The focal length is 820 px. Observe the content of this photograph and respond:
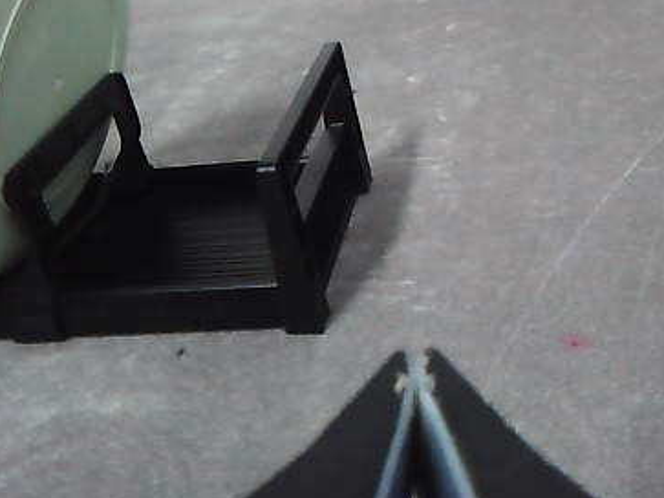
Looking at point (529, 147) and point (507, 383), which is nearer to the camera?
point (507, 383)

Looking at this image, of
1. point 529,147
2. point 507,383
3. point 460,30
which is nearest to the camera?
point 507,383

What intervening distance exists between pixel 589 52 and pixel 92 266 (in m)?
0.320

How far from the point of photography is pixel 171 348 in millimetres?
355

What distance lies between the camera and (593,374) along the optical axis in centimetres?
28.8

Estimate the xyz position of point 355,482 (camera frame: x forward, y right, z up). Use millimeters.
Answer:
(89, 3, -25)

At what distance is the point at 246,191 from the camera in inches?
17.18

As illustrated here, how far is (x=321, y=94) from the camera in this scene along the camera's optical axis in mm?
360

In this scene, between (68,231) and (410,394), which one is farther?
(68,231)

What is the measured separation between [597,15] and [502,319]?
315 mm

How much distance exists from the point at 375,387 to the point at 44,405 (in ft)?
0.858

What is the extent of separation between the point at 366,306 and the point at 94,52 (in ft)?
0.575

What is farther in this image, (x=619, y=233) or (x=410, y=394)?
(x=619, y=233)

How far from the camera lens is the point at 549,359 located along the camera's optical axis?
0.299 metres

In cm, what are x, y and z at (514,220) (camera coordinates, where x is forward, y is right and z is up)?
(37.4, 8.4, 1.3)

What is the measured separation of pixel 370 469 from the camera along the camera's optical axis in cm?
9.1

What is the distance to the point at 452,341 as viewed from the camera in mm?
319

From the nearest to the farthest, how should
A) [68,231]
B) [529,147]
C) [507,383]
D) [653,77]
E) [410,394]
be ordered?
[410,394], [507,383], [68,231], [529,147], [653,77]

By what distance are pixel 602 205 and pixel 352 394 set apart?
0.149 meters

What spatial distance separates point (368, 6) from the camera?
2.161 ft

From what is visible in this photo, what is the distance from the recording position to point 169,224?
1.413 feet

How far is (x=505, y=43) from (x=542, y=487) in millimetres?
496

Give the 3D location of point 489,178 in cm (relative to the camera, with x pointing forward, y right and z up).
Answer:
(40.9, 7.9, 3.5)
